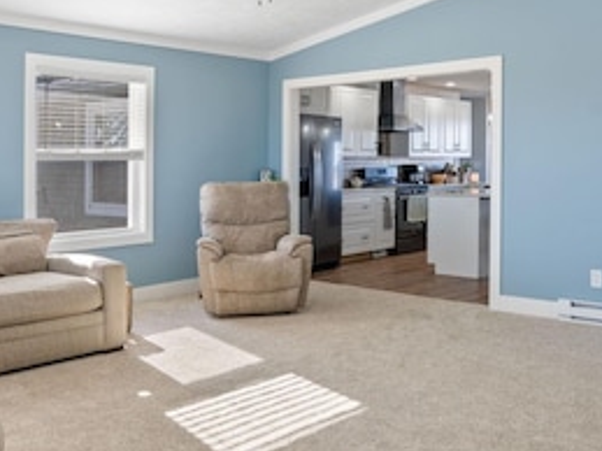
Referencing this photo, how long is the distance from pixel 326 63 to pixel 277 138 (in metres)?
0.94

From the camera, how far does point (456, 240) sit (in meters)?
7.50

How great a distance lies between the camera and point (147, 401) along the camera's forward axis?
12.2 ft

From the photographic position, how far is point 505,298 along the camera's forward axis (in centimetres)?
568

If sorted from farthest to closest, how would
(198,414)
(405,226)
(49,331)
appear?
(405,226) → (49,331) → (198,414)

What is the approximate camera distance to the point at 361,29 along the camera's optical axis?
643cm

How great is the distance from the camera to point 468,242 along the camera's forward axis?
741 centimetres

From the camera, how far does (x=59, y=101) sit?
5800mm

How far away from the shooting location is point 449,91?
9950 millimetres

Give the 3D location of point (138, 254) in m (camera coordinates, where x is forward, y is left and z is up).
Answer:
(6.30, 1.39, -0.23)

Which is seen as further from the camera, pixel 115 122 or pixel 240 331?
pixel 115 122

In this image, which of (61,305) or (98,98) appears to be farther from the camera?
(98,98)

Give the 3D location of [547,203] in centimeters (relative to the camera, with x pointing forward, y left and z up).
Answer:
(543, -185, 18)

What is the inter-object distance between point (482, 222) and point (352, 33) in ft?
7.76

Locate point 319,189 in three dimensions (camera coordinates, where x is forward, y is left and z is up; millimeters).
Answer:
(7595, -196, 393)

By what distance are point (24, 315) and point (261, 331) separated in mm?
1626

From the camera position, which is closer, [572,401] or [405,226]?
[572,401]

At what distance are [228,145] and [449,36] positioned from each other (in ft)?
7.70

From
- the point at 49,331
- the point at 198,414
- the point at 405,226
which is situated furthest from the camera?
the point at 405,226

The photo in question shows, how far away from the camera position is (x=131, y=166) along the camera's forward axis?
6341 millimetres

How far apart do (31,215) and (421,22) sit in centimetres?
350

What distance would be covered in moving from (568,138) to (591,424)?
8.41ft

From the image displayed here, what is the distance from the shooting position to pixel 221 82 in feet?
22.5
